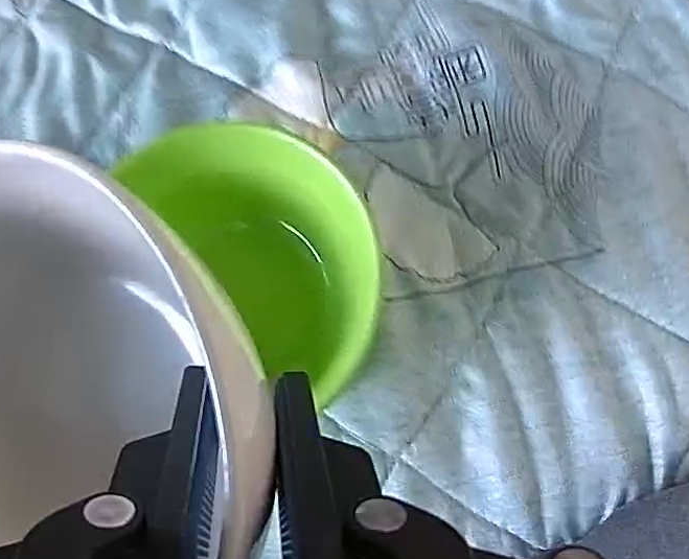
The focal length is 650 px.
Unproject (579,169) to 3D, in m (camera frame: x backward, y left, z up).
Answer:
(-0.241, -0.095, 0.041)

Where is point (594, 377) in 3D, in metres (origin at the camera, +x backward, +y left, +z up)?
(-0.219, -0.091, -0.037)

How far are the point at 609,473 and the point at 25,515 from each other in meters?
0.188

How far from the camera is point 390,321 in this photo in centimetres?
23.5

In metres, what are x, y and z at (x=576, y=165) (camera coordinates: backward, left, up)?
(-0.241, -0.094, 0.043)

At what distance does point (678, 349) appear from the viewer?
216mm

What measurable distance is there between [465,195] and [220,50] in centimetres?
13.1

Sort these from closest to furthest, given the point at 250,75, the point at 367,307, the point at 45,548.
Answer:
1. the point at 45,548
2. the point at 367,307
3. the point at 250,75

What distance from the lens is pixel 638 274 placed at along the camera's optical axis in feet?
0.743

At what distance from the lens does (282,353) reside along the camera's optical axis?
0.231 meters

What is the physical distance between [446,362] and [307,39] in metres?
0.153

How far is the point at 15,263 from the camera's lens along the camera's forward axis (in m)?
0.116

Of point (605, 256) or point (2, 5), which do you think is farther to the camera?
point (2, 5)

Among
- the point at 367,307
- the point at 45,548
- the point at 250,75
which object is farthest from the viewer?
the point at 250,75

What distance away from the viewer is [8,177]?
10.5 centimetres

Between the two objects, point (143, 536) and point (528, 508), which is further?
point (528, 508)

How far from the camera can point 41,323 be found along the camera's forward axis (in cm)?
12.0

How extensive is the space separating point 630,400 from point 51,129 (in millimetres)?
281

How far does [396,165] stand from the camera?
0.251m

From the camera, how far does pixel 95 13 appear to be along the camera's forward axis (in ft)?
0.975

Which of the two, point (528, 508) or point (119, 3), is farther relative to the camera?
point (119, 3)

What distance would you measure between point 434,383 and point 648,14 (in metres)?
0.194
